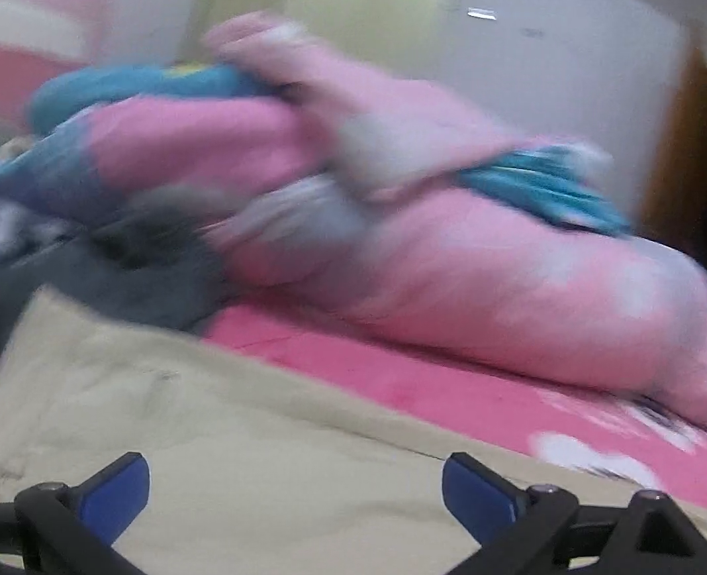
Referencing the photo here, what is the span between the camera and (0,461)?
189 millimetres

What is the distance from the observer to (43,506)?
7.3 cm

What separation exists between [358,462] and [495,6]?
8.505ft

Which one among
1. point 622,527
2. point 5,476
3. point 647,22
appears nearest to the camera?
point 622,527

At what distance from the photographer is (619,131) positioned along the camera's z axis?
2278mm

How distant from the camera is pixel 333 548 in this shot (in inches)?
7.82

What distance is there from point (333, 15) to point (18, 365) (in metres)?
2.08

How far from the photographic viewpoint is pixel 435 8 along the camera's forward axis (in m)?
2.05

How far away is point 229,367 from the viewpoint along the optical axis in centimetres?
26.6

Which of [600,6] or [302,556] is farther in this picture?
[600,6]

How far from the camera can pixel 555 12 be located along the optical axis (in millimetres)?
2179

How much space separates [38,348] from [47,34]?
135.1cm

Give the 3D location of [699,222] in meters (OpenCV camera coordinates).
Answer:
(1.765, -0.384, 2.051)

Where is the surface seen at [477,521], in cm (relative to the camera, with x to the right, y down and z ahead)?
(3.2, 5.6, 10.9)

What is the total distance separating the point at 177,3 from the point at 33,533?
234.7 centimetres

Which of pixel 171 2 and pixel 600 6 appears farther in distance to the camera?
pixel 600 6

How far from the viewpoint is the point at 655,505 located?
81 mm

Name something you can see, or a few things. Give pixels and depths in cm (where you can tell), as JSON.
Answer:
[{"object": "dark grey garment", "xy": [133, 287]}, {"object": "rumpled pink quilt", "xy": [457, 260]}, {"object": "pink bedsheet", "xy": [457, 380], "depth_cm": 36.1}]
